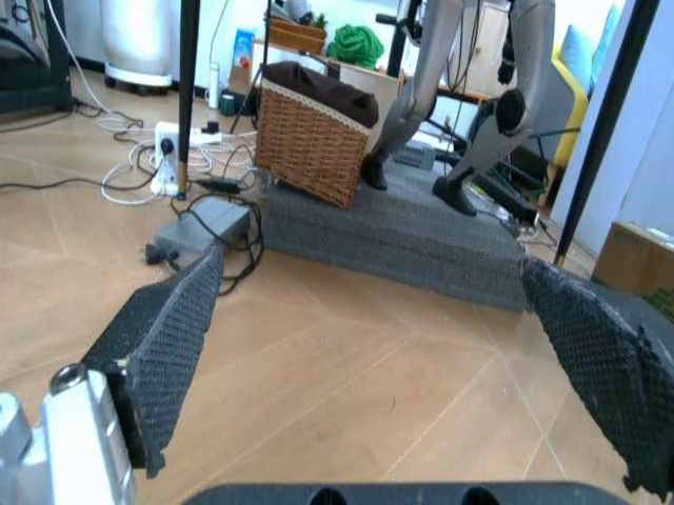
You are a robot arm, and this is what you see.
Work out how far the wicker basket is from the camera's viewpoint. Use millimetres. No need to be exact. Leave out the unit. 920
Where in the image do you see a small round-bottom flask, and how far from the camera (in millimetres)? small round-bottom flask not visible
